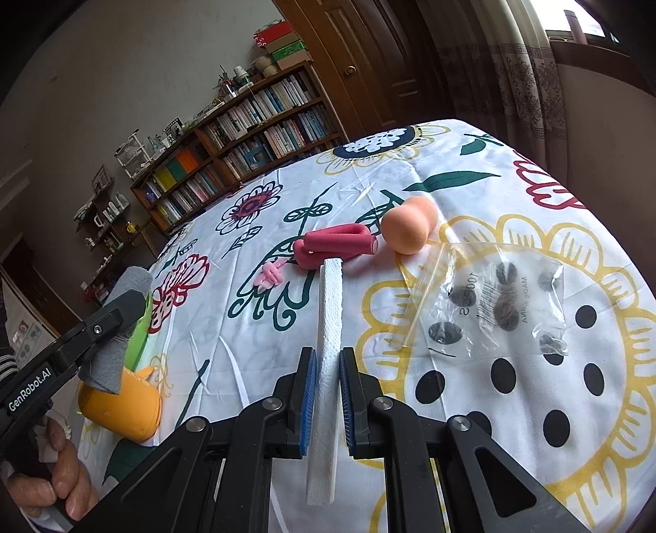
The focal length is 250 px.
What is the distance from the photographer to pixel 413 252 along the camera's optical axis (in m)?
0.187

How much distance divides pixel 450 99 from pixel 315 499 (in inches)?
76.46

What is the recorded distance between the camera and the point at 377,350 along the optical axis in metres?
0.155

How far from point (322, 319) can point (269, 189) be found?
1.278ft

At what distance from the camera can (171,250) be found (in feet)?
1.694

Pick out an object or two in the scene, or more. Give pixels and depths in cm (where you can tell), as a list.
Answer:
- bent pink foam roller [332,243]: 20.8 cm
- clear zip bag [496,303]
- grey felt [110,352]
- peach makeup sponge [405,229]: 17.7 cm
- thin white foam slab [330,320]: 13.0 cm

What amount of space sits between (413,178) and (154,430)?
39.5 centimetres

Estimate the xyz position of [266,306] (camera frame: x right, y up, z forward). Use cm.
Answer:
(-5.9, -1.7, 22.8)

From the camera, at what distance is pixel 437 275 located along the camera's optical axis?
171 millimetres

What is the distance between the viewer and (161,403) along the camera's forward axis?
20.0 centimetres

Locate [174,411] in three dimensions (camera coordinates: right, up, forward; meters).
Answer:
(-0.148, -0.117, 0.187)

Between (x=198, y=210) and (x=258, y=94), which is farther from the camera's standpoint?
(x=198, y=210)

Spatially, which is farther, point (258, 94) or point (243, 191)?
point (258, 94)

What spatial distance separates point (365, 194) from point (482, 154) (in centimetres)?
17.2

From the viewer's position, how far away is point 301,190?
37.0 centimetres

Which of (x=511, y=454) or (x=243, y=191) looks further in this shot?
(x=243, y=191)

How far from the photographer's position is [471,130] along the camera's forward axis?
12.26 inches

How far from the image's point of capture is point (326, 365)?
0.382ft
